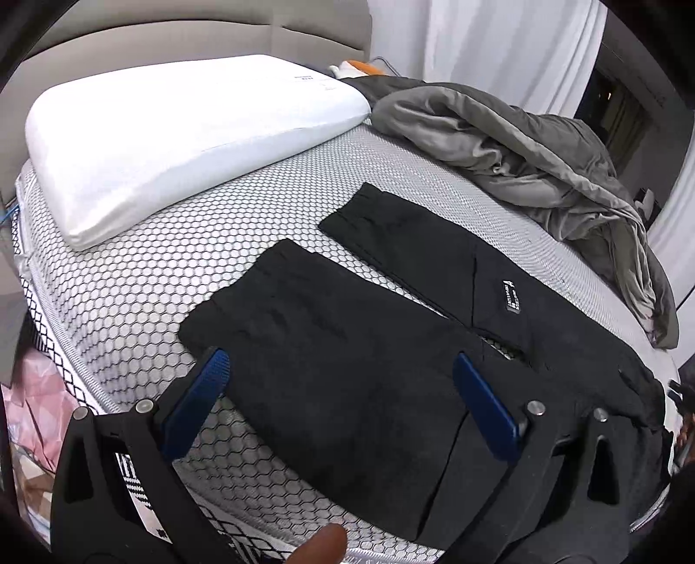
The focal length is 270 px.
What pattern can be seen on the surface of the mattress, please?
It has a honeycomb-like pattern of dark lines on a white background.
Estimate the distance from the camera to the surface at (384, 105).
70.0 centimeters
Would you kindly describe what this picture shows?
A gripper with blue pads is held over a bed on which a pair of black trousers is laid out, with a white pillow and a crumpled grey blanket nearby.
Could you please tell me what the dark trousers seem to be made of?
They seem to be made of woven fabric.
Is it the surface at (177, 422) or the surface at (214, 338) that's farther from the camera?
the surface at (214, 338)
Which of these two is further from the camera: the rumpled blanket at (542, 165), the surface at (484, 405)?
the rumpled blanket at (542, 165)
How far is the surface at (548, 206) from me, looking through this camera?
57.3 centimeters
